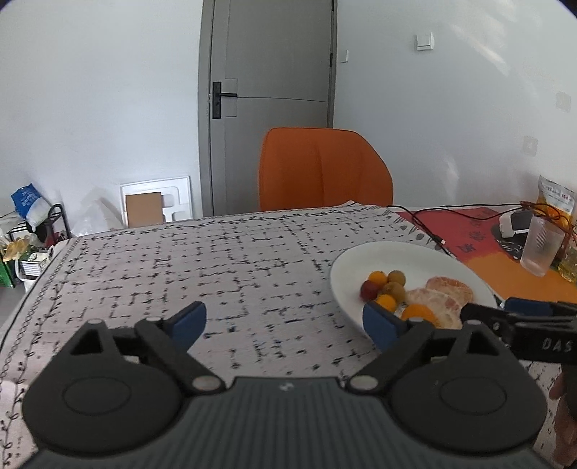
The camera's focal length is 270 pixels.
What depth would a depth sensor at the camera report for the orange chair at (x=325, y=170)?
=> Close to 84.6 cm.
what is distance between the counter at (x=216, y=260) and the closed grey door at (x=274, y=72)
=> It comes to 153.7 cm.
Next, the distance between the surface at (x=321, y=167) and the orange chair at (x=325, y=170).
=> Around 1.5 cm.
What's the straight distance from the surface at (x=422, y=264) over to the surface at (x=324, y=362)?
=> I'd say 20.7 cm.
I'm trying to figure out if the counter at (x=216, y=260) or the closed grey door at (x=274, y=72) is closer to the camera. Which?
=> That's the counter.
